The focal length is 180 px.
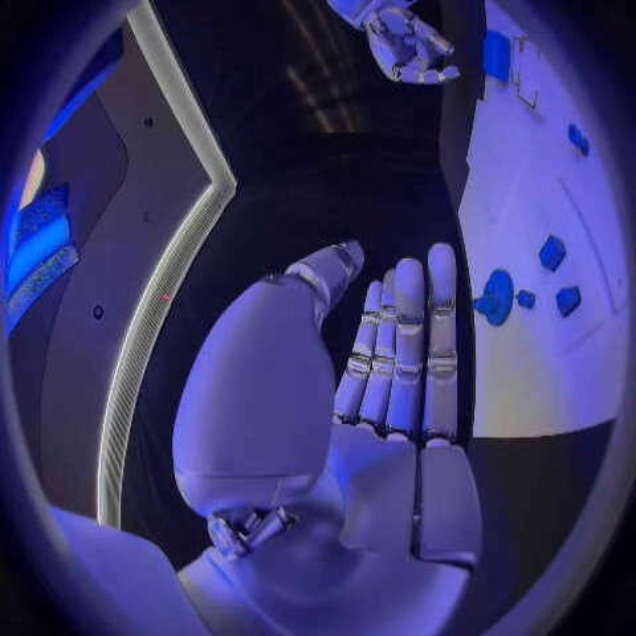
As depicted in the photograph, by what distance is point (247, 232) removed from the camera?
1030 mm

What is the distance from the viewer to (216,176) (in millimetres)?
1272

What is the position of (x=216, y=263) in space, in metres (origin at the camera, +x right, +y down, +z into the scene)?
(-0.685, -0.286, 1.050)

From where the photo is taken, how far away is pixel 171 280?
3.514 ft

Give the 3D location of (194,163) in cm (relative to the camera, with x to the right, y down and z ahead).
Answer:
(-107.2, -104.7, 107.9)

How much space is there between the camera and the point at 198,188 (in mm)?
1166

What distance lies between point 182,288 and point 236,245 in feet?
1.870

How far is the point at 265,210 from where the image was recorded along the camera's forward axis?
1.040 meters

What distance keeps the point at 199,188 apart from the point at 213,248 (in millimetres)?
544

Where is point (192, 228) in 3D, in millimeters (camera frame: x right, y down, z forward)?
(-1039, -578, 1174)

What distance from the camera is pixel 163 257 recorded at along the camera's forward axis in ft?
3.308

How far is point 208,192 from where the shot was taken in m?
1.241

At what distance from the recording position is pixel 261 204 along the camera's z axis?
1.085m

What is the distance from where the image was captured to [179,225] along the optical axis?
43.22 inches
